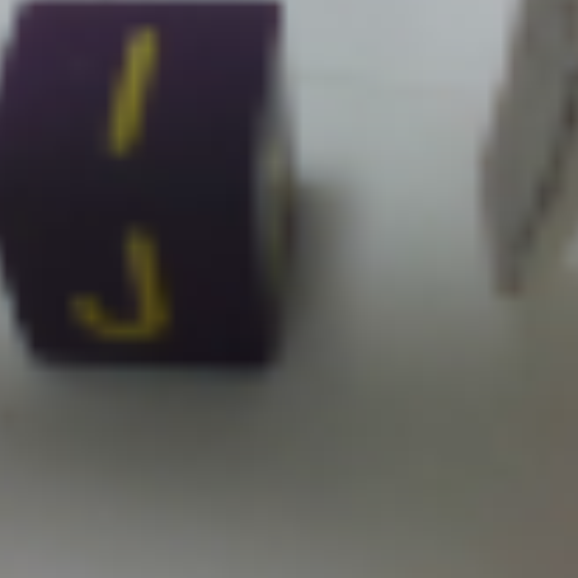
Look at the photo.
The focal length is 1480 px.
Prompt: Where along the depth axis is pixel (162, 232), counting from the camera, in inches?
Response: around 6 in

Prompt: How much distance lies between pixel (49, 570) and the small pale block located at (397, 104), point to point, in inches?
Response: not found

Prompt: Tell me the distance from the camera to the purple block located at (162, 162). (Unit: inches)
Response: around 6 in

